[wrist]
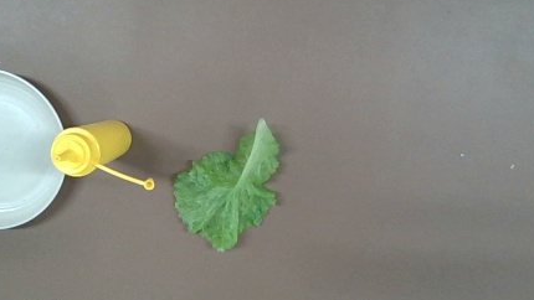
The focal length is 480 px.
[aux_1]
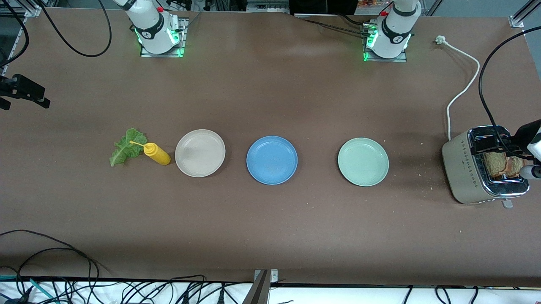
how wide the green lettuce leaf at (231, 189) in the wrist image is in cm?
14.0

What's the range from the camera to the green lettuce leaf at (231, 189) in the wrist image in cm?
58.7

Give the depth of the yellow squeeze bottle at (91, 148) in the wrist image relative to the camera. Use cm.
45.4

